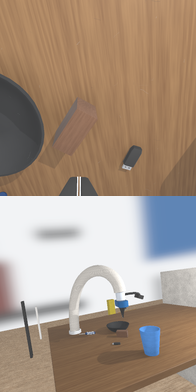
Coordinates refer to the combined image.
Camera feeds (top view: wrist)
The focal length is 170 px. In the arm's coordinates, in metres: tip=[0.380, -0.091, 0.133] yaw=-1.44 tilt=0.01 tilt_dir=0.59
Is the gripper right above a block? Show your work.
Block: pixel (75, 126)
Going straight down, the gripper lands at: (79, 124)
Error right in the image: about -0.005 m
Error up in the image: about -0.003 m
Image right, in the arm's axes = (cos(yaw), sin(yaw)) = (cos(-1.44), sin(-1.44)) = (0.130, -0.991)
Image up, in the arm's axes = (-sin(yaw), cos(yaw)) = (0.991, 0.130)
Move = error right * image right + error up * image up = -0.005 * (0.130, -0.991) + (-0.003) * (0.991, 0.130) = (-0.004, 0.005) m
Goal = tip + move = (0.380, -0.091) + (-0.004, 0.005) = (0.376, -0.086) m
Distance to move = sqrt((-0.004)^2 + 0.005^2) = 0.006 m
Lined up (within 0.02 m)? 0.006 < 0.02, so yes
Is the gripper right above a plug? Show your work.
Plug: pixel (132, 157)
Going straight down, the gripper lands at: (79, 124)
Error right in the image: about 0.081 m
Error up in the image: about -0.074 m
Image right, in the arm's axes = (cos(yaw), sin(yaw)) = (cos(-1.44), sin(-1.44)) = (0.130, -0.991)
Image up, in the arm's axes = (-sin(yaw), cos(yaw)) = (0.991, 0.130)
Move = error right * image right + error up * image up = 0.081 * (0.130, -0.991) + (-0.074) * (0.991, 0.130) = (-0.063, -0.090) m
Goal = tip + move = (0.380, -0.091) + (-0.063, -0.090) = (0.317, -0.181) m
Distance to move = sqrt((-0.063)^2 + (-0.090)^2) = 0.110 m
Lined up (within 0.02 m)? 0.110 >= 0.02, so no
